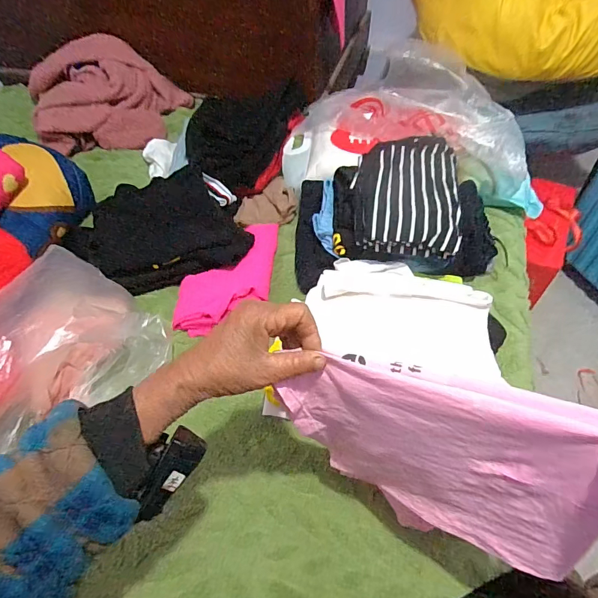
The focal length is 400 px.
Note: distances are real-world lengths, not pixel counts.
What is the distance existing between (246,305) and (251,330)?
0.078 feet

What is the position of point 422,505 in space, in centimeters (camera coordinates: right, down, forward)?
(12.0, 20.0, 38.8)

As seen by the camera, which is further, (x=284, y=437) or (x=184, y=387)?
(x=284, y=437)

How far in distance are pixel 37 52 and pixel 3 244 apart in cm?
104.8

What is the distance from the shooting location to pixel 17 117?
3.411 feet

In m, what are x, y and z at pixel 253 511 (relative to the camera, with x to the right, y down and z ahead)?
(-0.057, 0.269, 0.507)

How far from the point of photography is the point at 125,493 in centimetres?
29.0

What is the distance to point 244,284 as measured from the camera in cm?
68.9

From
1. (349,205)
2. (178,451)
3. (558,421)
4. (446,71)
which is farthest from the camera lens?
(446,71)

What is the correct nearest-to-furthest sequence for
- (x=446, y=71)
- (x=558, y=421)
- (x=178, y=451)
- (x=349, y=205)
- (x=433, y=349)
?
(x=558, y=421) → (x=178, y=451) → (x=433, y=349) → (x=349, y=205) → (x=446, y=71)

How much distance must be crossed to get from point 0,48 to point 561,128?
1.624 meters

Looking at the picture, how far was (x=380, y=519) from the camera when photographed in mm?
497

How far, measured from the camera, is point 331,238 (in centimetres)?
66.1

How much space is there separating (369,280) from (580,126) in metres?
0.827

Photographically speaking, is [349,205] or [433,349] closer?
[433,349]

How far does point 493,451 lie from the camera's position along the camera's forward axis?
0.988ft

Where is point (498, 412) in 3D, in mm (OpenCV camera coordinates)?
(139, 79, 278)

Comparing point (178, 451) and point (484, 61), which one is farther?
point (484, 61)

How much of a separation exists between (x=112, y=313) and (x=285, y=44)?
783 millimetres

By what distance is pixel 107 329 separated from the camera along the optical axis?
0.558 metres

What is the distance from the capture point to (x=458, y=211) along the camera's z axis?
1.958 feet

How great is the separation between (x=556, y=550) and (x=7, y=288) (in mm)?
664

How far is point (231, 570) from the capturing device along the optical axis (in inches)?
18.48
